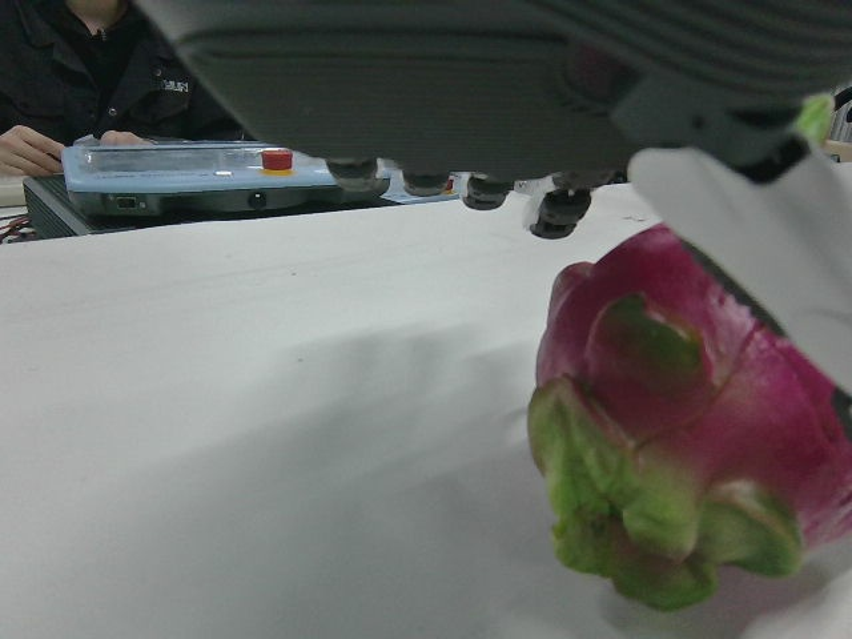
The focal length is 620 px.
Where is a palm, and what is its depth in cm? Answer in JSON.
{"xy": [466, 80], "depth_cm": 8.2}
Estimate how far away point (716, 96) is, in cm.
7.0
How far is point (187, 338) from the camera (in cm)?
29.8
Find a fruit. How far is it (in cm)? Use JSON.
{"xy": [679, 453], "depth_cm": 14.3}
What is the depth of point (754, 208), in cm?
7.9
